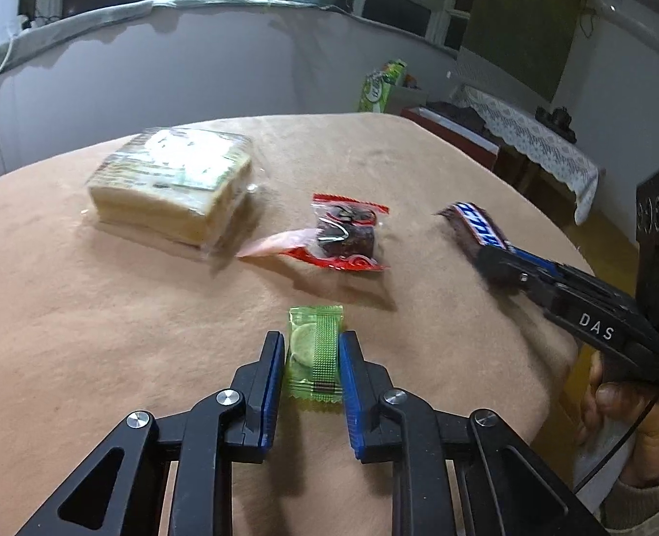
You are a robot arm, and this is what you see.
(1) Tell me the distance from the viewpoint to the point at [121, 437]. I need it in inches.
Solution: Estimated at 2.1 in.
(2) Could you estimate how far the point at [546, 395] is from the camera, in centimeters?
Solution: That's 13.9 cm.
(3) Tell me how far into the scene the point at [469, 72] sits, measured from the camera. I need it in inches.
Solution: Approximately 37.5 in.
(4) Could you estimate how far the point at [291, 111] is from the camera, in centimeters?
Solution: Somewhere near 77.7 cm.
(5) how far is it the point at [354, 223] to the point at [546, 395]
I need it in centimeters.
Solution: Around 16.4 cm, point to point.
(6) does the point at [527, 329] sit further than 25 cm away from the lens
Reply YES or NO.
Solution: NO
